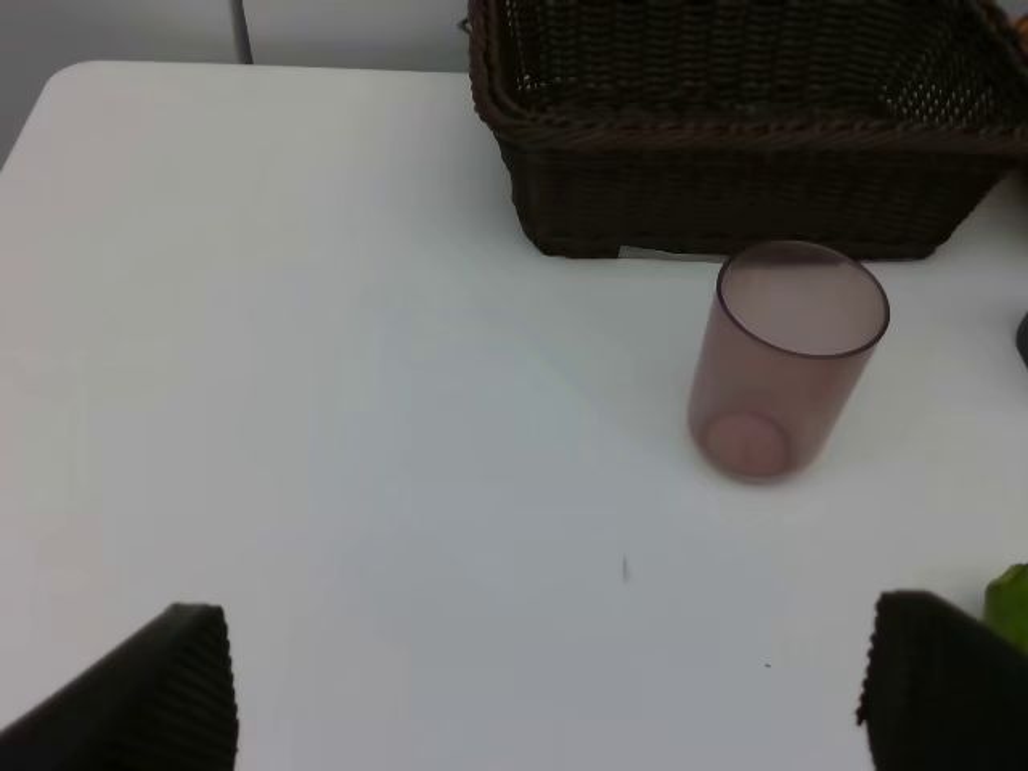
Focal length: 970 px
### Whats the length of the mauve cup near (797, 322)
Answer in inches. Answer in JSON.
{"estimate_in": 4.1}

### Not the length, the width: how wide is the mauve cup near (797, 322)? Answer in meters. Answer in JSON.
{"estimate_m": 0.064}

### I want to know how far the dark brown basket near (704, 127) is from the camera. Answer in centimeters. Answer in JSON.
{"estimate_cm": 45.7}

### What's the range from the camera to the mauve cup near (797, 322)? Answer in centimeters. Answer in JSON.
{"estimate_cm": 42.4}

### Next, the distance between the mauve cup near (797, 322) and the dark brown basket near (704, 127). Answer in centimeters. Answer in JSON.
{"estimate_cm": 10.5}

